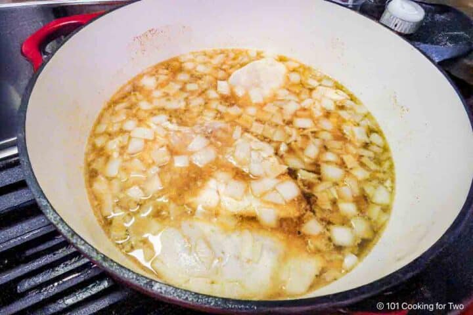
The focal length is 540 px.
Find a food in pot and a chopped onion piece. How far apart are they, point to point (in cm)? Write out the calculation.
Food in pot: at (240, 175), depth ~ 39.4 cm
Chopped onion piece: at (263, 186), depth ~ 38.9 cm
Difference in the image plane ~ 1.8 cm
Depth difference = 39.4 - 38.9 = 0.5 cm
Total distance = sqrt(difference in the image plane**2 + depth difference**2) = sqrt(1.8**2 + 0.5**2) = 1.9 cm
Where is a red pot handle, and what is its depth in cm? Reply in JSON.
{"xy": [52, 34], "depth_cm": 41.6}
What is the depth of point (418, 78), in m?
0.41
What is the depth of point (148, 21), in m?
0.45
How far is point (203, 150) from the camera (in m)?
0.41
